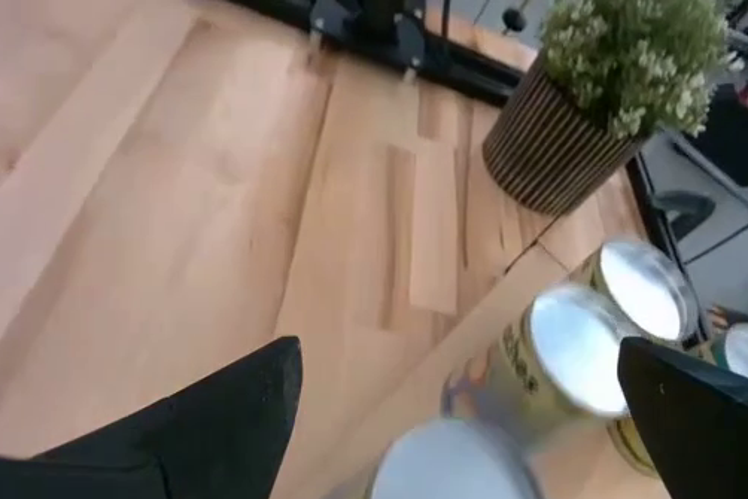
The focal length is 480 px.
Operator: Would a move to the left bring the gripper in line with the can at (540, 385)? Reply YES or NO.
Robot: NO.
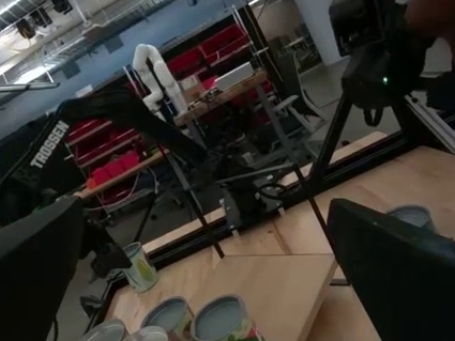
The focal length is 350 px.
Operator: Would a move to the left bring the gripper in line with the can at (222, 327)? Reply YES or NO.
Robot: NO.
